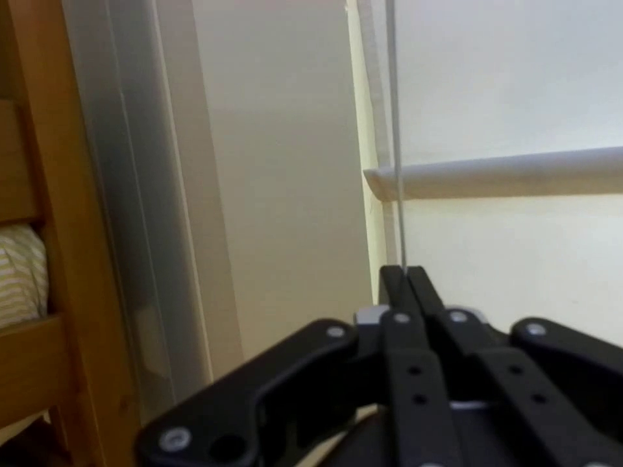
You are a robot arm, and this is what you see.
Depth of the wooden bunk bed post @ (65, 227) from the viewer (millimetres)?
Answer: Around 394 millimetres.
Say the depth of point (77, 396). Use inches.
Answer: Around 16.6 inches.
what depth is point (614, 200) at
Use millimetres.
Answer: Around 214 millimetres.
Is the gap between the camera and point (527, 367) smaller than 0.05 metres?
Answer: No.
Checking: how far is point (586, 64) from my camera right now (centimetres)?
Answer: Around 20.9 centimetres.
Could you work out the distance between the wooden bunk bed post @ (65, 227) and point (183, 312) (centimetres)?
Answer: Around 13.7 centimetres.
